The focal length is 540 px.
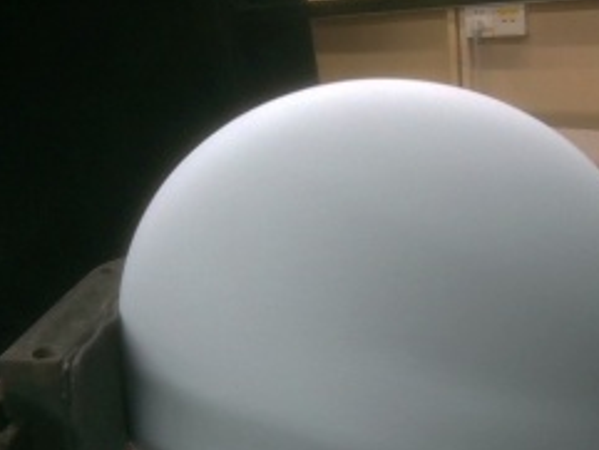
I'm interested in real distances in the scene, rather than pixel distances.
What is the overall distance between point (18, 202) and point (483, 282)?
136.7 cm

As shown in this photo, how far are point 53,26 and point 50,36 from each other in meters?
0.02

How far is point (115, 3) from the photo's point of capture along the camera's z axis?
1.32m

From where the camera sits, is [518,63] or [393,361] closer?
[393,361]

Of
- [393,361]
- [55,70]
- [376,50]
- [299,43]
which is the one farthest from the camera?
[376,50]

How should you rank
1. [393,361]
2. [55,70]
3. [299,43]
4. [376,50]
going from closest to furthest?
1. [393,361]
2. [55,70]
3. [299,43]
4. [376,50]

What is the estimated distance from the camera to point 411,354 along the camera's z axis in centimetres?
6.8

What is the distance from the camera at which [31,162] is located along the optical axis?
1.26 metres

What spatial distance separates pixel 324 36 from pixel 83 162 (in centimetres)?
96.3

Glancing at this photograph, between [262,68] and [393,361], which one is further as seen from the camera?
[262,68]

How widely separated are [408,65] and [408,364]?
181.3cm

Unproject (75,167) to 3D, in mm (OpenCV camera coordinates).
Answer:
(-549, -139, 1340)

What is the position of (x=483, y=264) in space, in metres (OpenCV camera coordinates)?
(0.023, 0.005, 0.068)

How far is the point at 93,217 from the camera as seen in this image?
1394mm

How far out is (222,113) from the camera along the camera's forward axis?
1524 millimetres

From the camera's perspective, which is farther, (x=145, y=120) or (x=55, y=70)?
(x=145, y=120)

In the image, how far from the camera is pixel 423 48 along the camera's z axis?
1708 mm

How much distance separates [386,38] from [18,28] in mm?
1073

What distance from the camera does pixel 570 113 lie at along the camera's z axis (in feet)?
5.20

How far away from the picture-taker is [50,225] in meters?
1.32

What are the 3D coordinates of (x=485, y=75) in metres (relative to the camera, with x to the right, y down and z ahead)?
(0.568, -0.453, 1.653)

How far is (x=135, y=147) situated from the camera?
1438 millimetres

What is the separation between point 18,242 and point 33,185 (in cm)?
13.9
